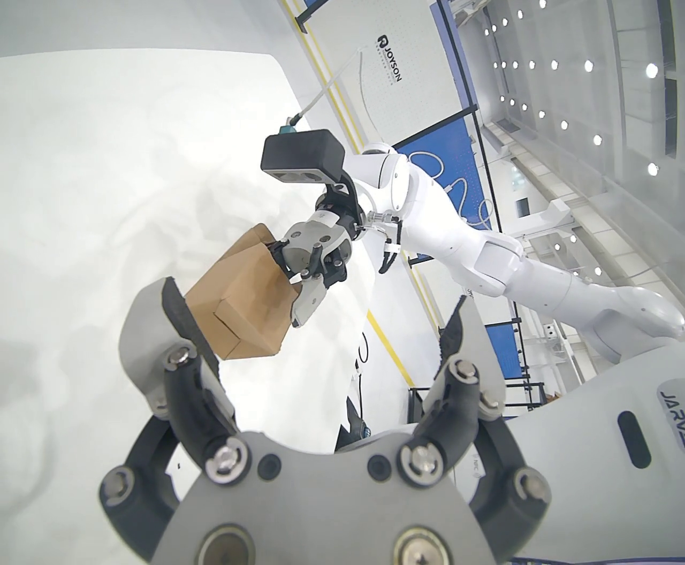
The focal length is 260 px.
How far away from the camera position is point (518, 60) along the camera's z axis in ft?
15.175

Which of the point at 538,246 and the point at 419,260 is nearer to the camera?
the point at 419,260

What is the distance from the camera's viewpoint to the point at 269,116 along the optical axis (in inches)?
18.06

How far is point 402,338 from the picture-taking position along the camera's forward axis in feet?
8.657

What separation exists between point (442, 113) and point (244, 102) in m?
2.735

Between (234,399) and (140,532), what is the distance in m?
0.247

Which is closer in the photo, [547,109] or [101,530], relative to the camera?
[101,530]

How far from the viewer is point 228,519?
50mm

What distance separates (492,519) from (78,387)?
0.248 m

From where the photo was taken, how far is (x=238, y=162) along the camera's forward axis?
36.9 centimetres

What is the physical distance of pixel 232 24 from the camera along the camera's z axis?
1.428m

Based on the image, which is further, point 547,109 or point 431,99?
point 547,109

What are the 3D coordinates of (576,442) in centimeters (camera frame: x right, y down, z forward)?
(34.1, 21.3, 32.0)

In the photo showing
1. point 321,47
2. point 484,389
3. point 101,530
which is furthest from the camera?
point 321,47

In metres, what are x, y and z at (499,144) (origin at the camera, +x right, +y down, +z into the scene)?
(3.919, -3.246, 5.620)

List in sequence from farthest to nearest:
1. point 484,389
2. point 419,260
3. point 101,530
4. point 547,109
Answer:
point 547,109, point 419,260, point 101,530, point 484,389

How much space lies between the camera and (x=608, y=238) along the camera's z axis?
13.860ft

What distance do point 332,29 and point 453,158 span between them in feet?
5.575

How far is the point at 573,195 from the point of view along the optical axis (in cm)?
486.8

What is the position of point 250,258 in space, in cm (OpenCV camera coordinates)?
(-7.6, -2.8, 25.1)

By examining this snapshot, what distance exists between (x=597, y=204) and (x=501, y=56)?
11.255ft

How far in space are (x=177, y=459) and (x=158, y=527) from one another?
0.210m

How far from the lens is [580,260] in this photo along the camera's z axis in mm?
4621
